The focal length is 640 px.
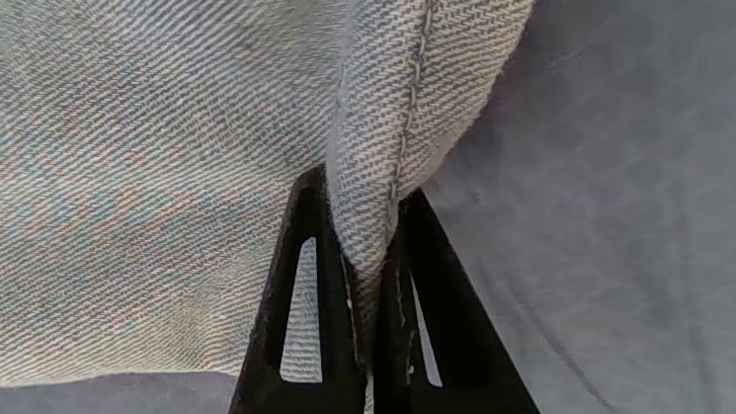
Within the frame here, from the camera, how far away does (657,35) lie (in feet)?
0.353

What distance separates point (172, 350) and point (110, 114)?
54 mm

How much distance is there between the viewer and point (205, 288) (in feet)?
0.426

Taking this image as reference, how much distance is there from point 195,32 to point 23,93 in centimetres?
3.7

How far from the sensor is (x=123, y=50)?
0.109 meters

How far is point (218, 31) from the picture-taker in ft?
0.350

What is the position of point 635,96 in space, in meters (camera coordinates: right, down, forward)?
(0.045, -0.019, 0.112)

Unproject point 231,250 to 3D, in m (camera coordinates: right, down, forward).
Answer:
(-0.028, 0.009, 0.127)

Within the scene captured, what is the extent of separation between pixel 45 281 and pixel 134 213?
0.028 metres

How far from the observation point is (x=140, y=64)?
11.0 centimetres

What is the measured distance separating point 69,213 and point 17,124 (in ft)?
0.066

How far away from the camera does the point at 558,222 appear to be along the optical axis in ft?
0.405

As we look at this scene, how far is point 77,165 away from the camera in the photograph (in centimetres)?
11.7

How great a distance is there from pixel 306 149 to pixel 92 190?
0.142 feet

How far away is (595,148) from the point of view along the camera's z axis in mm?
117

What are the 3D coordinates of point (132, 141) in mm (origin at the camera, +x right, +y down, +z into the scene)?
(-45, -12, 115)

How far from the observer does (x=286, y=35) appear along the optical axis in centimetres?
10.7

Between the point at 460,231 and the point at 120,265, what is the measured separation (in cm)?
6.9
